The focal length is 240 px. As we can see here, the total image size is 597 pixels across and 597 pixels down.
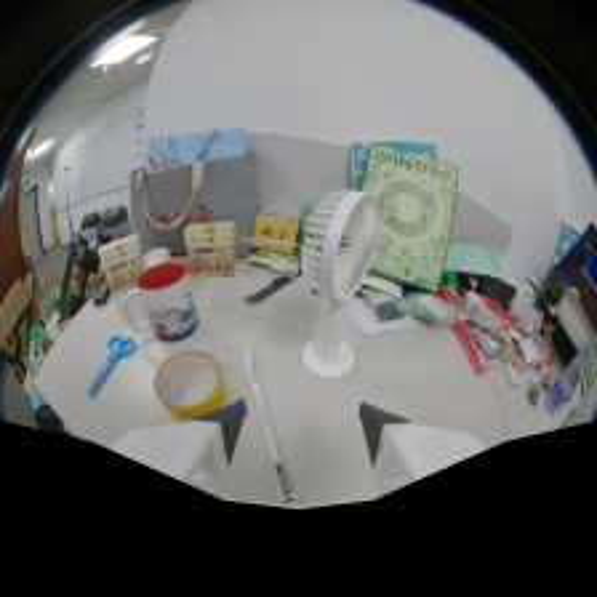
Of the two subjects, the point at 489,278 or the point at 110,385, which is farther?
the point at 489,278

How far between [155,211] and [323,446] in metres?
0.52

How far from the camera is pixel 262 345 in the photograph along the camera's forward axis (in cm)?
32.0

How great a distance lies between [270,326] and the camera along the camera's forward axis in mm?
354

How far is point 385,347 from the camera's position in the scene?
1.069ft

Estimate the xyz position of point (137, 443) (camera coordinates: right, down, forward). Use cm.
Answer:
(-6.2, 5.5, 5.9)

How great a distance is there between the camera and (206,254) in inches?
16.89

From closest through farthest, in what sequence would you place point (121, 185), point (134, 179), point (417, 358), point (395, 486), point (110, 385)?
1. point (395, 486)
2. point (110, 385)
3. point (417, 358)
4. point (134, 179)
5. point (121, 185)

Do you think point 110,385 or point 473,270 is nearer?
point 110,385

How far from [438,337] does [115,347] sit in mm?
527

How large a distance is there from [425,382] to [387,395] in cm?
6.5

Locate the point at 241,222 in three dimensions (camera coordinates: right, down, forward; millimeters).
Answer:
(-124, -167, 473)

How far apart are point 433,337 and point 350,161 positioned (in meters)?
0.43

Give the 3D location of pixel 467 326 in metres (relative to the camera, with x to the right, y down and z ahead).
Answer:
(0.312, 0.049, 0.345)

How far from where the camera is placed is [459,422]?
0.21m

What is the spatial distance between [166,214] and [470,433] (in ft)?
2.15

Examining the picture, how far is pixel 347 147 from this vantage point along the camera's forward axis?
1.496 ft

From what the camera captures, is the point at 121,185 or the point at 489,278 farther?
the point at 121,185

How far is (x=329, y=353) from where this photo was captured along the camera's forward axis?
280 mm

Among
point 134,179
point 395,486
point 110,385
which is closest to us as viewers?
point 395,486

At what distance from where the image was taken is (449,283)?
1.390ft

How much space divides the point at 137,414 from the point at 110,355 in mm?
116

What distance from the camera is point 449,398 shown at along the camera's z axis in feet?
0.80
